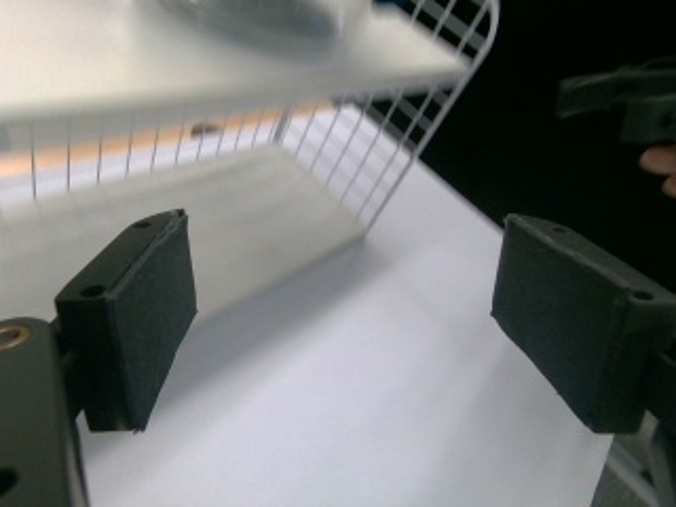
If I'm looking through this camera, how far away is the point at (446, 343) (cm)? Round it. Digits only.
45
If I'm looking through this camera, how far away is the point at (208, 87) (cm)? Round it. Digits only.
18
If I'm looking through this camera, how far away is the point at (273, 368) (cm)? Round it. Digits only.
35
If I'm looking through this camera, how far away is the point at (208, 311) (cm)? Round it. Digits only.
34
